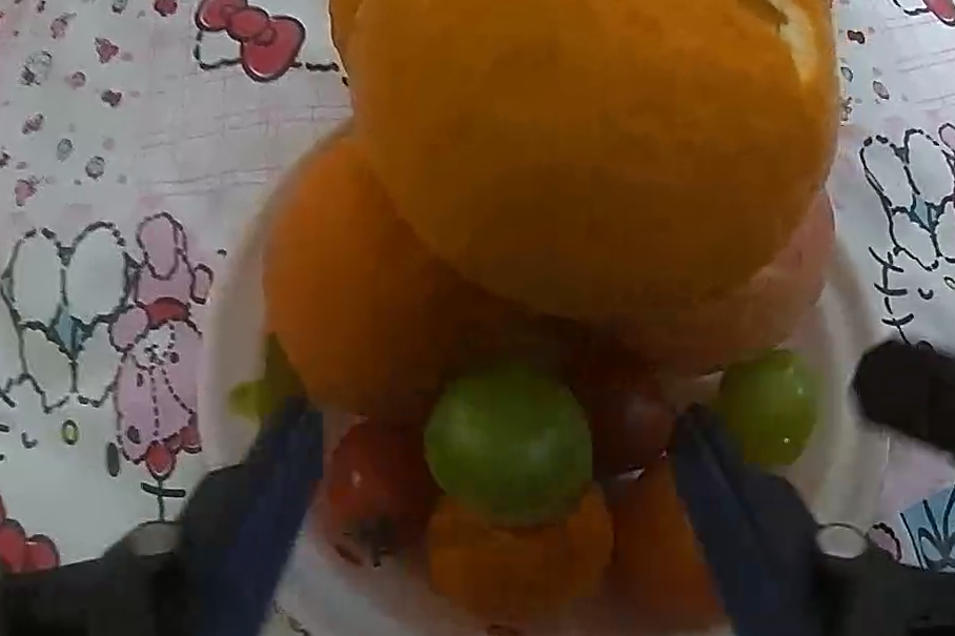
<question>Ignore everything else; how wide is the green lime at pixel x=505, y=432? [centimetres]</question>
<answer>3.3 cm</answer>
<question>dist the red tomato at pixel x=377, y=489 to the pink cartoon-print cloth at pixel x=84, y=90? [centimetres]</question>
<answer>18.9 cm</answer>
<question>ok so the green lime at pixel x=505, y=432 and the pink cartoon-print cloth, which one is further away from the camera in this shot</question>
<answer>The pink cartoon-print cloth</answer>
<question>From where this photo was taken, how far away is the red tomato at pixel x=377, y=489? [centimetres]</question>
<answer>14.5 cm</answer>
